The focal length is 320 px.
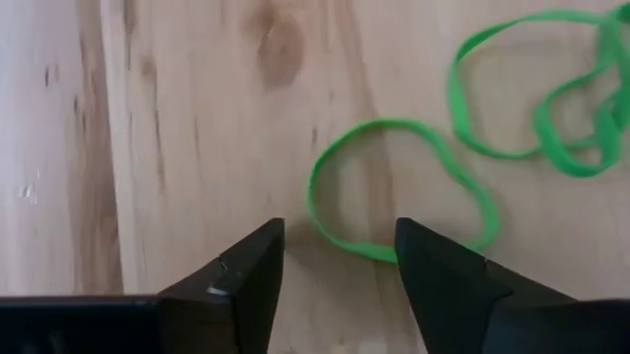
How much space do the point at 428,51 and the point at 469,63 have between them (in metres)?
0.016

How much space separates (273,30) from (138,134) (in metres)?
0.063

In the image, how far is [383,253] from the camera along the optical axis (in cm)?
11.3

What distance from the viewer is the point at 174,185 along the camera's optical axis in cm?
11.5

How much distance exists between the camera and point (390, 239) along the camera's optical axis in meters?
0.114

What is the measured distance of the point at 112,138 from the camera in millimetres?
117

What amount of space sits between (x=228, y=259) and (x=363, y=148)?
0.064m

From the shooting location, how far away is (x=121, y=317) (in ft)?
0.112

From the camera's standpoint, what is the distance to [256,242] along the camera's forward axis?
0.084m

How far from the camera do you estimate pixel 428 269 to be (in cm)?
8.2

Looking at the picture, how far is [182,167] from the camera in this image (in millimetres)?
116

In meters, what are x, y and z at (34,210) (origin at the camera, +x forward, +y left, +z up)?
(0.114, 0.102, -0.011)

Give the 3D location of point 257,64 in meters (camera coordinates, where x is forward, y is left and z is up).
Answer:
(0.120, 0.022, 0.043)

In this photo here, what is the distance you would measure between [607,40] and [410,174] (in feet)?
0.304

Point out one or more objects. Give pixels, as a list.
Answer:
- green band [393, 191]
